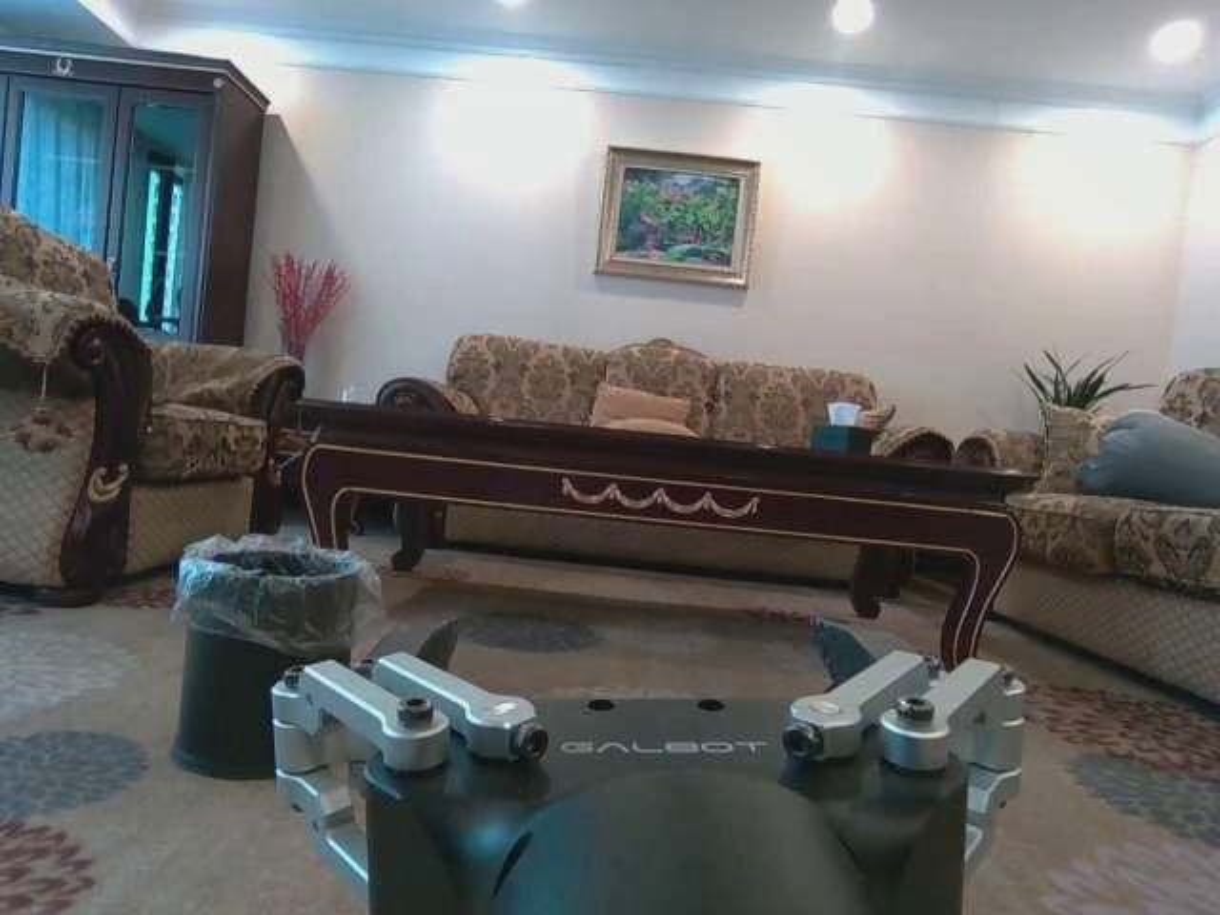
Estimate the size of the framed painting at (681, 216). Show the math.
True span ≈ 77.4 cm
Edge pixels: (603, 209), (753, 224)
Span in pixels = √((753 − 603)² + (224 − 209)²) = 151 px
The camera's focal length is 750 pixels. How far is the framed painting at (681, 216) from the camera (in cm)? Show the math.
Distance = focal length × true span / span in pixels = 750 × 77.4 / 151 = 384.4 cm
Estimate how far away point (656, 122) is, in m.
3.841
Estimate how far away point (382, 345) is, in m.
3.871
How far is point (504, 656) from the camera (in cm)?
159.5
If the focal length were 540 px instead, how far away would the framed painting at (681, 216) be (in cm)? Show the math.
Distance = focal length × true span / span in pixels = 540 × 77.4 / 151 = 276.8 cm
